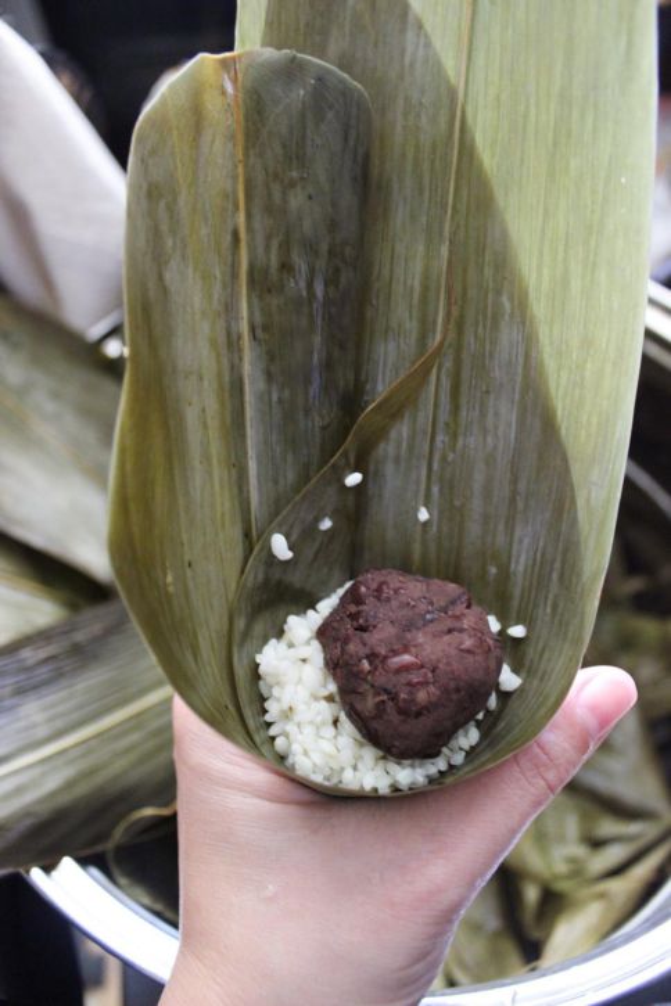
- Wider than 60 millimeters? I mean the red bean paste ball at x=409, y=660. Answer yes or no.
- no
- What is the distance between the camera and the red bean paste ball at x=409, y=660?
- 249 millimeters
